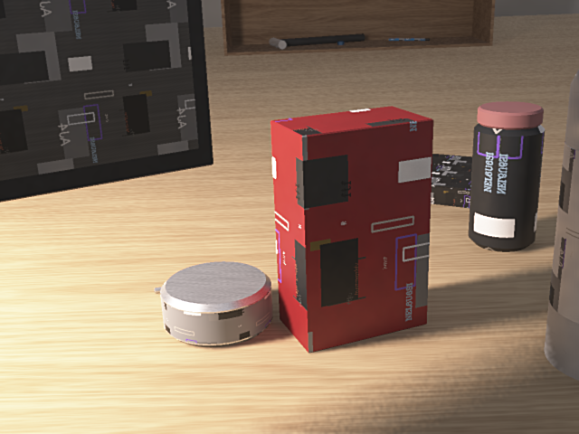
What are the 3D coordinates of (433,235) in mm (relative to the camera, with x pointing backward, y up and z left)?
(-705, -19, -145)

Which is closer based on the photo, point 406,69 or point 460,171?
point 460,171

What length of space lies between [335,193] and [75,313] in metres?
0.249

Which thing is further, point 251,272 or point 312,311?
point 251,272

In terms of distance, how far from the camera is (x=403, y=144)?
476 mm

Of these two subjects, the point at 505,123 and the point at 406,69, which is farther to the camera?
the point at 406,69

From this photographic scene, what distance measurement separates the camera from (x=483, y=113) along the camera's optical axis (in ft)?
2.064

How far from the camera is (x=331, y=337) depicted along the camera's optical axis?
0.503m

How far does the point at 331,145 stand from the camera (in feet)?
1.495

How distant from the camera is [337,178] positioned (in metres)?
0.465

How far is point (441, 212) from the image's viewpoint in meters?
0.767

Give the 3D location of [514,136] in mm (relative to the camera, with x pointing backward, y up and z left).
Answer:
(-615, 71, -197)

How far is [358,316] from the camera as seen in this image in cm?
50.6

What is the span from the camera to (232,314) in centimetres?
50.2

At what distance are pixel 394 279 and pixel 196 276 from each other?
15.4 centimetres

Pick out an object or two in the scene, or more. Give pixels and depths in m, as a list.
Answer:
- can [216,304]: 0.501 m
- jar [506,175]: 0.628 m
- box [352,223]: 0.480 m

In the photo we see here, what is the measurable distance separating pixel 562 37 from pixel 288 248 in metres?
2.144

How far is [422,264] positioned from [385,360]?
7.6 centimetres
